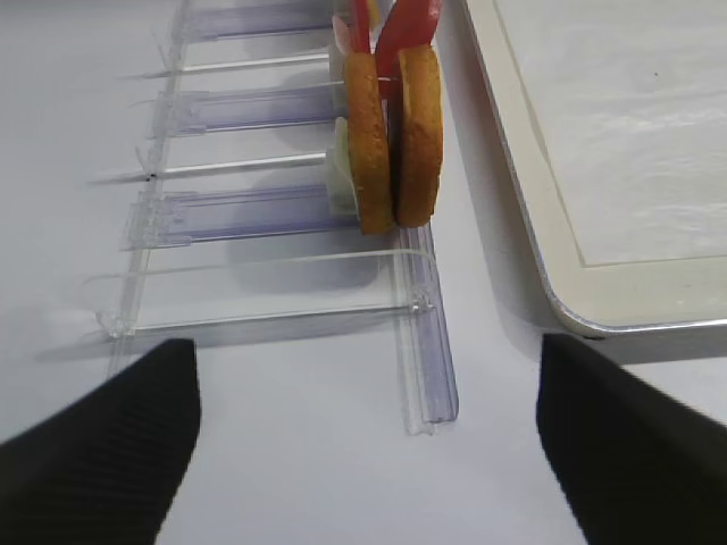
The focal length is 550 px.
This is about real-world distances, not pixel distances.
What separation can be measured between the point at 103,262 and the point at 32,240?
55 millimetres

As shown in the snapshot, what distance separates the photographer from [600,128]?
1.240 feet

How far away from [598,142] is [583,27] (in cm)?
12.4

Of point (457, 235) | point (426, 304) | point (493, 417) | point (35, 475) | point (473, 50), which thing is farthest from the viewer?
point (473, 50)

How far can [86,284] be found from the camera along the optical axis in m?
0.334

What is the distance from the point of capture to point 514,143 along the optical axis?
0.376 meters

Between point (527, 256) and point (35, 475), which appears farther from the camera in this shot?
point (527, 256)

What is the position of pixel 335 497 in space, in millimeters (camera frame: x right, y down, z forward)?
(-13, 117, 260)

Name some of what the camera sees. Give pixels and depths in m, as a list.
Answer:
- bun halves (420, 136): 0.259 m
- cream tray (533, 217): 0.332 m

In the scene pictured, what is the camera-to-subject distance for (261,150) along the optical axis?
0.388 m

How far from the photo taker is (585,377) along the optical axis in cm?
9.7

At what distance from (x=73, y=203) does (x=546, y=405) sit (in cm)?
34.8

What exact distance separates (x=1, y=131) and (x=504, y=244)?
370 millimetres

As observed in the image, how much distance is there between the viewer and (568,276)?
12.45 inches

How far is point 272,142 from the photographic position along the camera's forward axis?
0.392 meters

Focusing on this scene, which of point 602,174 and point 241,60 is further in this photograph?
point 241,60

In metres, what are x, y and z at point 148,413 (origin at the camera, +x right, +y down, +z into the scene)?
(-0.037, 0.029, 0.096)

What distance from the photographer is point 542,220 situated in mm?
339
